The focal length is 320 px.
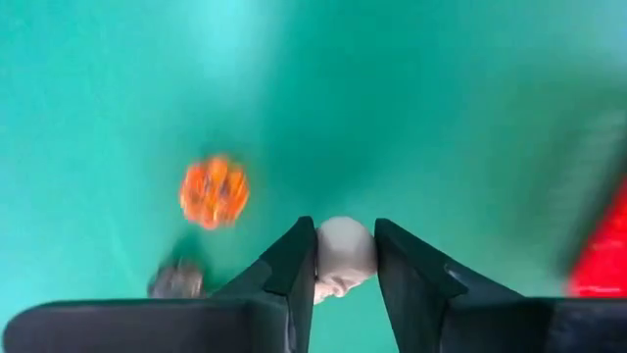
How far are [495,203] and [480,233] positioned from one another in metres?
0.02

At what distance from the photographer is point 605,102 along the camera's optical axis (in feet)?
0.40

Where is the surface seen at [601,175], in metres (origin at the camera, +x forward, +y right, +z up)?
(0.134, 0.122, 0.002)

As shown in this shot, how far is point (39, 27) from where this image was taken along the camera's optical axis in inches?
4.09

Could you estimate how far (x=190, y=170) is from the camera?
129 mm

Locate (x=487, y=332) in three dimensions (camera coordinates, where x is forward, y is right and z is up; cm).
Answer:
(4.6, 2.5, -2.2)

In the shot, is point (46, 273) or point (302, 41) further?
point (46, 273)

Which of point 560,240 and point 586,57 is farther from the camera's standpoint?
point 560,240

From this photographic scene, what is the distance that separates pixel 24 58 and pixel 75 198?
5.5 cm

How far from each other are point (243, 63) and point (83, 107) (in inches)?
2.43

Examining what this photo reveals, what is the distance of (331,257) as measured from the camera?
93 mm

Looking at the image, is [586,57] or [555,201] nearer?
[586,57]

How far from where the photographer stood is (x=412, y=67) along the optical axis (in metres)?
0.11

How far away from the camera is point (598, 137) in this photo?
12.6cm

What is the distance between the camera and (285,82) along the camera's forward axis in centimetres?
11.5

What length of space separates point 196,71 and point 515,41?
4.46 inches

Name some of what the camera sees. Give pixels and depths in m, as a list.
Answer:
- whitish skull trinket (344,251): 0.093 m

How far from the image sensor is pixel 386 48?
11.1cm
